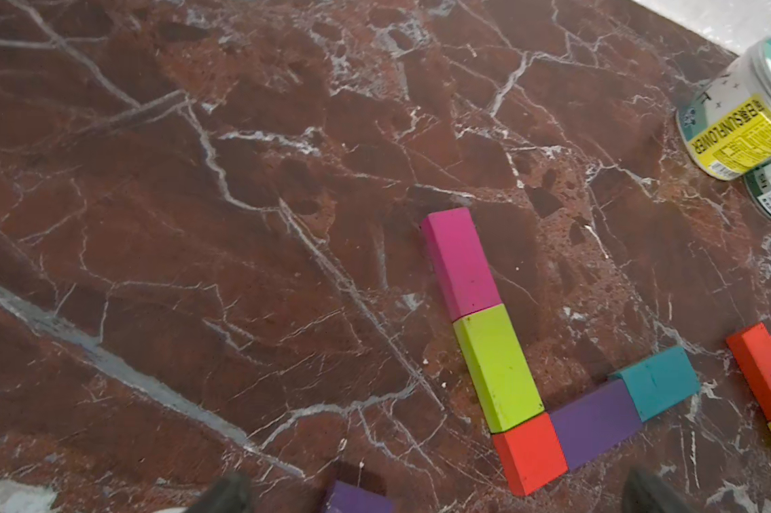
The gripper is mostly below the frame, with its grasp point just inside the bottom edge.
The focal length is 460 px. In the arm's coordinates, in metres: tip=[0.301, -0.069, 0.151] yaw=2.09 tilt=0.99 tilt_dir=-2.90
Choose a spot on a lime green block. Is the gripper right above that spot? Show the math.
Lime green block: at (487, 336)
Where the gripper would land: (319, 486)
Error right in the image: about 0.082 m
Error up in the image: about 0.069 m
Image right, in the arm's axes = (cos(yaw), sin(yaw)) = (cos(2.09), sin(2.09)) = (-0.496, 0.868)
Image up, in the arm's axes = (-sin(yaw), cos(yaw)) = (-0.868, -0.496)
Move = error right * image right + error up * image up = 0.082 * (-0.496, 0.868) + 0.069 * (-0.868, -0.496) = (-0.101, 0.037) m
Goal = tip + move = (0.301, -0.069) + (-0.101, 0.037) = (0.200, -0.032) m
Length of the move = sqrt((-0.101)^2 + 0.037^2) = 0.108 m
Lined up (within 0.02 m)? 0.108 >= 0.02, so no
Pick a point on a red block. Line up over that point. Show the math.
Red block: at (754, 348)
Where the gripper would land: (319, 486)
Error right in the image: about 0.303 m
Error up in the image: about 0.083 m
Image right, in the arm's axes = (cos(yaw), sin(yaw)) = (cos(2.09), sin(2.09)) = (-0.496, 0.868)
Image up, in the arm's axes = (-sin(yaw), cos(yaw)) = (-0.868, -0.496)
Move = error right * image right + error up * image up = 0.303 * (-0.496, 0.868) + 0.083 * (-0.868, -0.496) = (-0.222, 0.222) m
Goal = tip + move = (0.301, -0.069) + (-0.222, 0.222) = (0.079, 0.153) m
Length of the move = sqrt((-0.222)^2 + 0.222^2) = 0.314 m
Lined up to begin with (within 0.02 m)? 0.314 >= 0.02, so no
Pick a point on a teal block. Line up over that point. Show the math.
Teal block: at (659, 379)
Where the gripper would land: (319, 486)
Error right in the image: about 0.205 m
Error up in the image: about 0.056 m
Image right, in the arm's axes = (cos(yaw), sin(yaw)) = (cos(2.09), sin(2.09)) = (-0.496, 0.868)
Image up, in the arm's axes = (-sin(yaw), cos(yaw)) = (-0.868, -0.496)
Move = error right * image right + error up * image up = 0.205 * (-0.496, 0.868) + 0.056 * (-0.868, -0.496) = (-0.150, 0.150) m
Goal = tip + move = (0.301, -0.069) + (-0.150, 0.150) = (0.151, 0.081) m
Length of the move = sqrt((-0.150)^2 + 0.150^2) = 0.212 m
Lined up to begin with (within 0.02 m)? 0.212 >= 0.02, so no
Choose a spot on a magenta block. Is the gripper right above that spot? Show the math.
Magenta block: at (455, 249)
Where the gripper would land: (319, 486)
Error right in the image: about 0.063 m
Error up in the image: about 0.116 m
Image right, in the arm's axes = (cos(yaw), sin(yaw)) = (cos(2.09), sin(2.09)) = (-0.496, 0.868)
Image up, in the arm's axes = (-sin(yaw), cos(yaw)) = (-0.868, -0.496)
Move = error right * image right + error up * image up = 0.063 * (-0.496, 0.868) + 0.116 * (-0.868, -0.496) = (-0.132, -0.003) m
Goal = tip + move = (0.301, -0.069) + (-0.132, -0.003) = (0.169, -0.072) m
Length of the move = sqrt((-0.132)^2 + (-0.003)^2) = 0.132 m
Lined up (within 0.02 m)? 0.132 >= 0.02, so no
